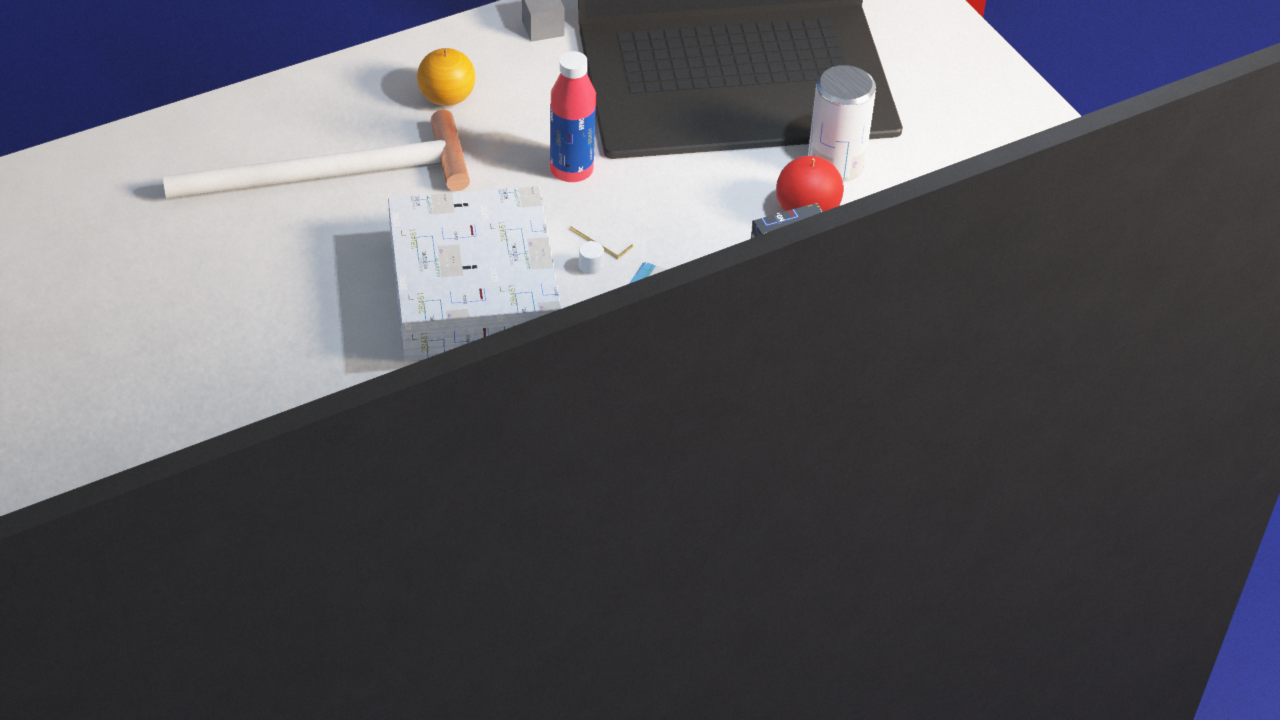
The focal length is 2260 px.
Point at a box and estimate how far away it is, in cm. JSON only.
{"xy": [469, 266], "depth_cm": 238.2}
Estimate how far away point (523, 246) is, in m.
2.404
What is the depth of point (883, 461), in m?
2.105
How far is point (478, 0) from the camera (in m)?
4.063
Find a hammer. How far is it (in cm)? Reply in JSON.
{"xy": [335, 164], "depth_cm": 253.8}
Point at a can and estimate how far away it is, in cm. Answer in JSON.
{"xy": [842, 118], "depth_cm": 250.4}
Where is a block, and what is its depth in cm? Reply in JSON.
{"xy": [543, 19], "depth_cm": 270.7}
